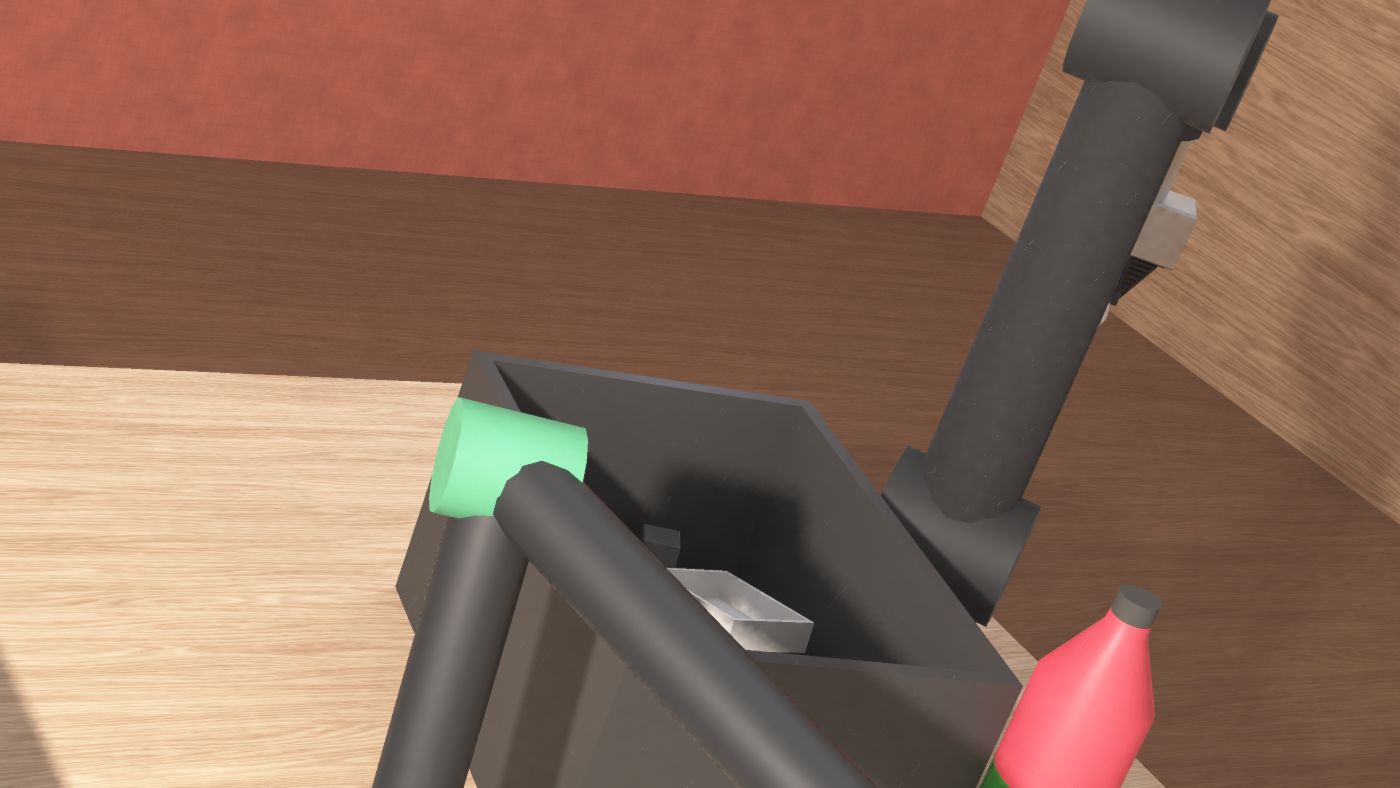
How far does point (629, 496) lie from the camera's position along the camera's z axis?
1909 millimetres

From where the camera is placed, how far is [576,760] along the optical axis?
1.536 m

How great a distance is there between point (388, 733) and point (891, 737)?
38.9 centimetres

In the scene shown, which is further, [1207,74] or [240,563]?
[240,563]

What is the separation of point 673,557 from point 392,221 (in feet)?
8.007

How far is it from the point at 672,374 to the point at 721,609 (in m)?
2.192

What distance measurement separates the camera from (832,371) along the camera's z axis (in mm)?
4291

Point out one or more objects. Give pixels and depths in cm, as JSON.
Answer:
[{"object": "tray", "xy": [747, 604], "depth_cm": 185.8}]

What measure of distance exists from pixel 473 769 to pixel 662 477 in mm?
327

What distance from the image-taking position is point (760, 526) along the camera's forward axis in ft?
6.426

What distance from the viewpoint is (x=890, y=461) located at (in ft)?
13.171

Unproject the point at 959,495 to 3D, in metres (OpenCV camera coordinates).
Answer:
(0.203, 0.079, 1.829)

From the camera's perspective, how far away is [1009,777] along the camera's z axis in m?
1.620

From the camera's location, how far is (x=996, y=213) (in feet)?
17.769

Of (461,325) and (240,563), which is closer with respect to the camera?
(240,563)

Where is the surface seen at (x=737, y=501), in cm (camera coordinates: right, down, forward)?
(3.1, 9.0, 194.9)

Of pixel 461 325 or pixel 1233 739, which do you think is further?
pixel 461 325

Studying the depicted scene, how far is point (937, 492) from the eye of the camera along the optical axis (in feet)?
6.035
